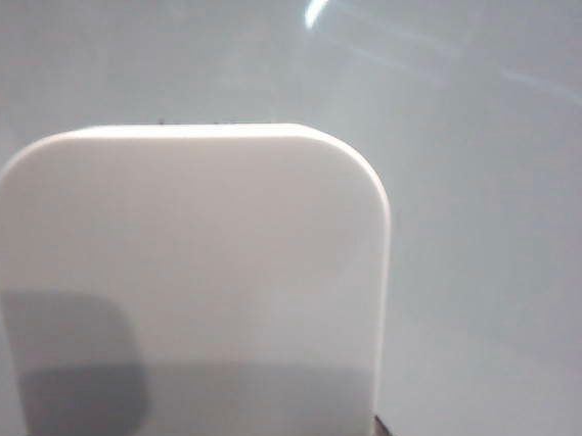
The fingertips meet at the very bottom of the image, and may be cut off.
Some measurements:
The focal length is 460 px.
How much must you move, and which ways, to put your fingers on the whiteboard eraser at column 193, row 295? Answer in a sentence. The TCP reaches the whiteboard eraser at column 193, row 295 after a tool-frame translation of 0.003 metres left, 0.032 metres up and 0.002 metres forward.
